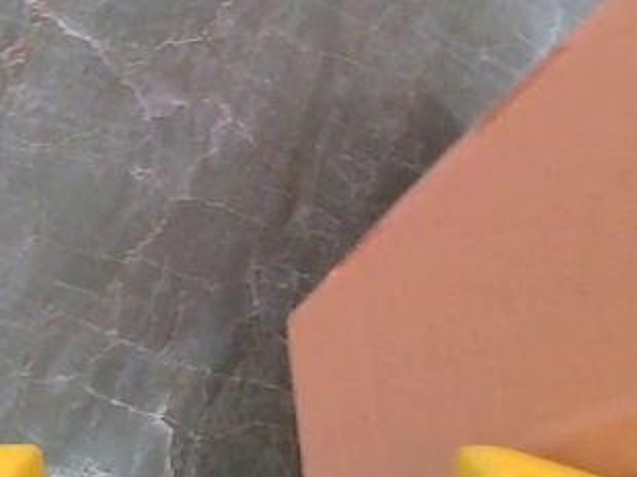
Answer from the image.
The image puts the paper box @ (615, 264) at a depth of 8.9 cm.
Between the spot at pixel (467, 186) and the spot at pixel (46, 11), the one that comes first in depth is the spot at pixel (467, 186).
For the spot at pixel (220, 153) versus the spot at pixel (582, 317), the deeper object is the spot at pixel (220, 153).
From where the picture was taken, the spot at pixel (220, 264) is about 22.1 cm away.
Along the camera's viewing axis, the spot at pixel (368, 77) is 27.0 cm out.
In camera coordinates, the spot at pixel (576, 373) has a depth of 9.4 cm.
